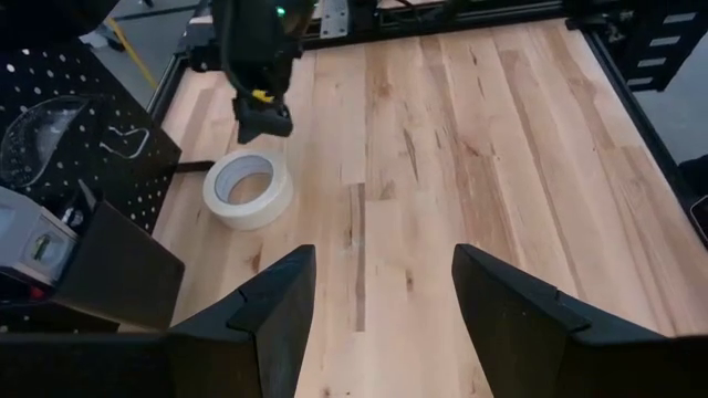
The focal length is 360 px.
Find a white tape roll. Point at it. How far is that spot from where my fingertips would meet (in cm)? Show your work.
Where the fingertips would meet: pixel (390, 265), depth ≈ 11.0 cm
White tape roll: pixel (247, 216), depth ≈ 45.3 cm
Forward = object depth - fingertip depth = 45.3 - 11.0 = 34.3 cm
Right of the fingertips ≈ -14.9 cm
Down from the fingertips ≈ -0.2 cm
Total distance = √(forward² + right² + down²) = √(34.3² + (-14.9)² + (-0.2)²) = 37.4 cm
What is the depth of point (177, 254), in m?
0.467
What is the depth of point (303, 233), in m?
0.457
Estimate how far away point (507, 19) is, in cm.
62.8
